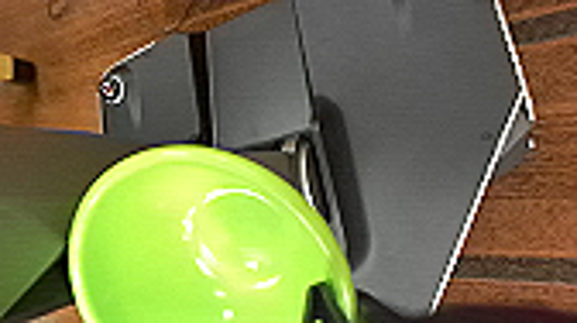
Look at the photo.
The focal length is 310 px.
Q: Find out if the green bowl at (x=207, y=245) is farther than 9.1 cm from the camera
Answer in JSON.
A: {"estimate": true}
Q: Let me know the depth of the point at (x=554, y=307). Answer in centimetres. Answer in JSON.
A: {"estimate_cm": 59.1}
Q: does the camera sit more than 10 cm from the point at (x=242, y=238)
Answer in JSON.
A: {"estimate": true}
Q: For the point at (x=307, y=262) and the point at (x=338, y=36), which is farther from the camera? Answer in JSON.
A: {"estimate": "point at (x=338, y=36)"}
